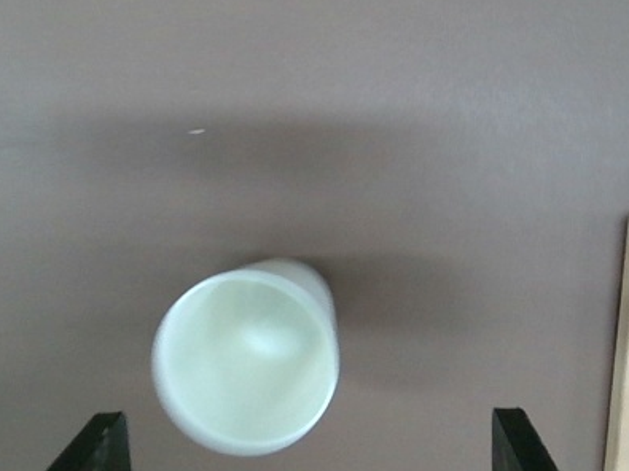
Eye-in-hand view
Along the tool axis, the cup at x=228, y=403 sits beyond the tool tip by 10.7 cm.
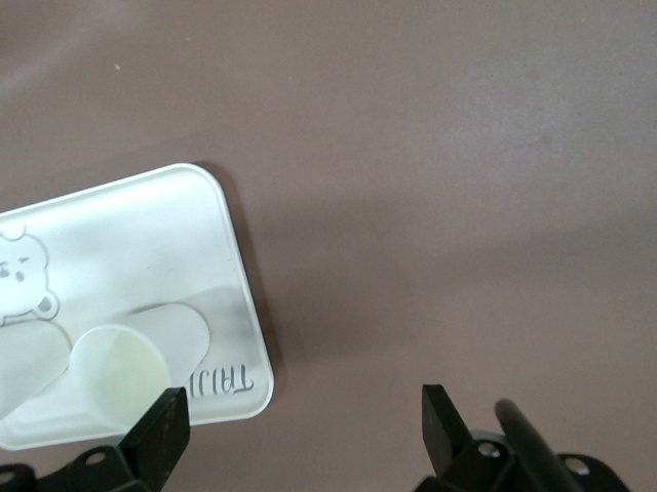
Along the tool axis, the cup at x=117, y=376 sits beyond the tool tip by 11.1 cm.
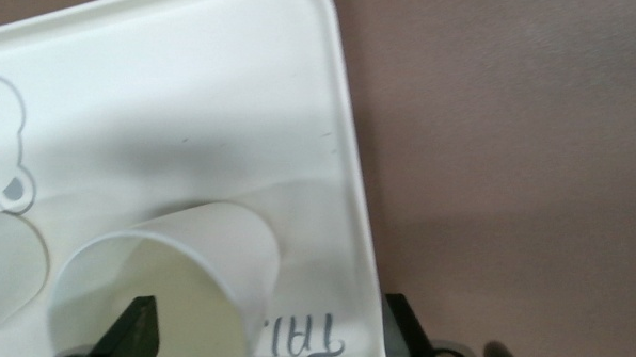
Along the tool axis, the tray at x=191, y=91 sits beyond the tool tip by 5.7 cm.
